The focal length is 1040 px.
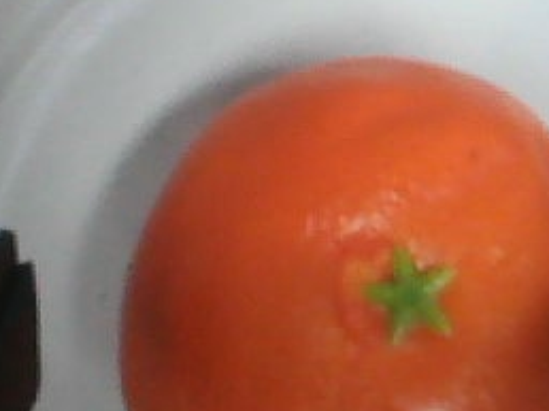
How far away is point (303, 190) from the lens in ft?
0.412

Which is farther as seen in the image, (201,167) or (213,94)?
(213,94)

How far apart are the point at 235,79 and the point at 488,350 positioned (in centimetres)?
7.9

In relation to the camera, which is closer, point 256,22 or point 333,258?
point 333,258

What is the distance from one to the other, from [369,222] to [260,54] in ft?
0.225

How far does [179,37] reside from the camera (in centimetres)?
18.1

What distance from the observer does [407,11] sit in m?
0.189

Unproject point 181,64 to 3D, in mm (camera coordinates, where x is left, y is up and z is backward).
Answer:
(16, 24, -181)

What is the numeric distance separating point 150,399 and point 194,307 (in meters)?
0.013

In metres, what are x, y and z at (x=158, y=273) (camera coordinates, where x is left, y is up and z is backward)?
(0.014, -0.008, -0.134)

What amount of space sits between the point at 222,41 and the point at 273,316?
0.241ft

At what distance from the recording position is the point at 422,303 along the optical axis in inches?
4.73

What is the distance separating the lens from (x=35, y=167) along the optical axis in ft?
0.574

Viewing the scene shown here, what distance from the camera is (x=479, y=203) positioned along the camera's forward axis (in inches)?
4.92

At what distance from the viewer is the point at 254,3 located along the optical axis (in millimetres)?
184

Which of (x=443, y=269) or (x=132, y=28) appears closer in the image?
(x=443, y=269)

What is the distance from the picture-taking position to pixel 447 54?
190mm

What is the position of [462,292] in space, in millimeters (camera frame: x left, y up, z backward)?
(-22, -10, -122)

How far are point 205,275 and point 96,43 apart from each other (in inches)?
2.59

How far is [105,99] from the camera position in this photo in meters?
0.178
